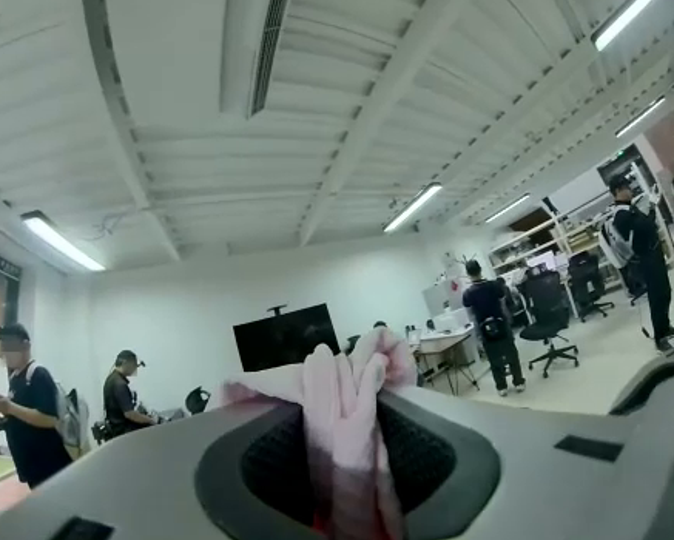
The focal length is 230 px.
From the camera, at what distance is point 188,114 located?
1.001m

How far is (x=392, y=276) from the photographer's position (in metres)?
4.226

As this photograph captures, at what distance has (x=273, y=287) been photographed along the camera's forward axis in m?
3.340

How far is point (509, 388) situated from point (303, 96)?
3.662 metres

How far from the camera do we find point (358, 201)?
3257 millimetres

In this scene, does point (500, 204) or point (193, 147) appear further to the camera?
point (500, 204)

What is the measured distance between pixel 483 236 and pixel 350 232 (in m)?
4.218

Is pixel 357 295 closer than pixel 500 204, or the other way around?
pixel 357 295

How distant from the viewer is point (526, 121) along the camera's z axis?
2.212 meters

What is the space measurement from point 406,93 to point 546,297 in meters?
2.976

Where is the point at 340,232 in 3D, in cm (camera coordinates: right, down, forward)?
(5.2, -67.2, 408.6)

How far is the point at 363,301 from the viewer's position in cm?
382.4

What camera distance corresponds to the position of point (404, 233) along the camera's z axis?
4.737 meters

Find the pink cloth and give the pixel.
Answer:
[352,412]

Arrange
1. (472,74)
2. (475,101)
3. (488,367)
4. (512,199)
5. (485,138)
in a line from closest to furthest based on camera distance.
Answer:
1. (472,74)
2. (475,101)
3. (485,138)
4. (488,367)
5. (512,199)

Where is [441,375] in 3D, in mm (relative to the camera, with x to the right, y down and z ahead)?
(1707, 1751, 3456)

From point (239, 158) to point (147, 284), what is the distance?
219.4cm

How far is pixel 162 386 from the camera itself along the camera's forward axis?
233.6 cm
